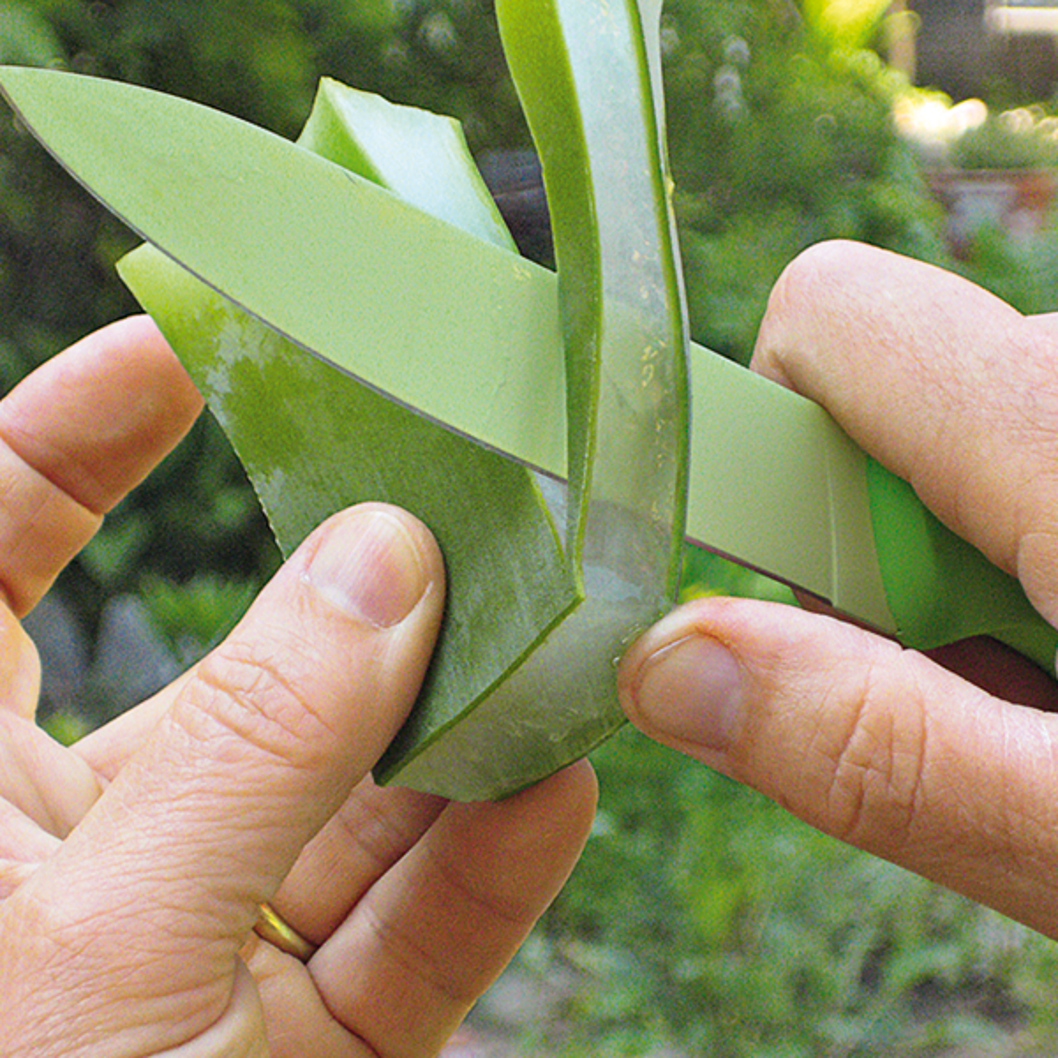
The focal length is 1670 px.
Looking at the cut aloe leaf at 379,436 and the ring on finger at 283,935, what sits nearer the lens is the cut aloe leaf.
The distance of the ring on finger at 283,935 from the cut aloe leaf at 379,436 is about 8cm.
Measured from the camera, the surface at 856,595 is 17cm away.
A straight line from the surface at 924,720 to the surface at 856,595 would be 2cm long.
